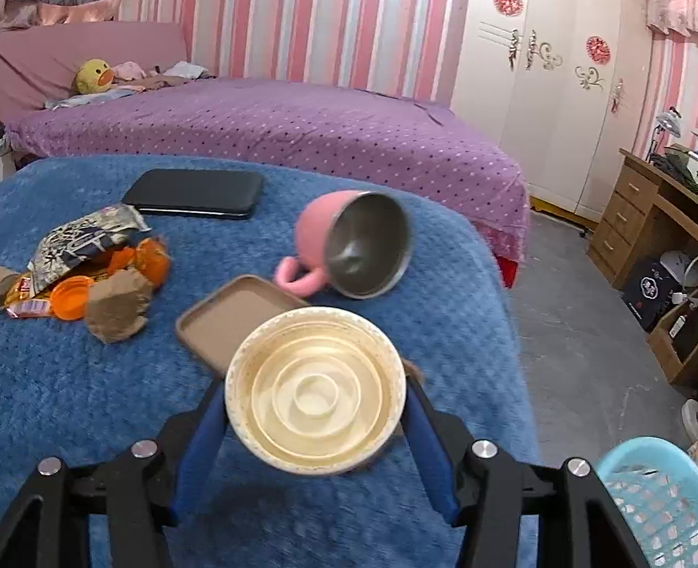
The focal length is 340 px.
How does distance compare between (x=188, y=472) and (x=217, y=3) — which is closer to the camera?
(x=188, y=472)

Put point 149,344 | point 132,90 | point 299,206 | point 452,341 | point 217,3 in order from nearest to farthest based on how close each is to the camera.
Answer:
point 149,344 < point 452,341 < point 299,206 < point 132,90 < point 217,3

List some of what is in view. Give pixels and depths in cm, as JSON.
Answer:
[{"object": "cream paper cup", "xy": [314, 391], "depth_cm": 11.4}]

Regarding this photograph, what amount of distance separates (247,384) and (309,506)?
0.07 m

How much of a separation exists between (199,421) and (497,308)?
0.27 m

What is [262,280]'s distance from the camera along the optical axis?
23.8 cm

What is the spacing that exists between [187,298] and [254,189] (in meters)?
0.16

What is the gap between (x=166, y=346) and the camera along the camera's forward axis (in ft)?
0.62

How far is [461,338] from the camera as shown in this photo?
0.759 feet

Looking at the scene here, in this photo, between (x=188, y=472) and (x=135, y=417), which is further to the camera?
(x=135, y=417)

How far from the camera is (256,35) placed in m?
2.22

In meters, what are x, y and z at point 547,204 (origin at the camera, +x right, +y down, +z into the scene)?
(1.495, -0.591, 2.219)

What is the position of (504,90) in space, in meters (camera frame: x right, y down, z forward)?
(1.048, -1.253, 1.828)

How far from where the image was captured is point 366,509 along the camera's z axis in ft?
0.44

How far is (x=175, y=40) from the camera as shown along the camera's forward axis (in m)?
2.08

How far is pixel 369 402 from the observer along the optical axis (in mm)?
109

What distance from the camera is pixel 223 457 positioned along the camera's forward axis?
0.469 ft

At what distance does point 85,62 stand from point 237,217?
81.44 inches
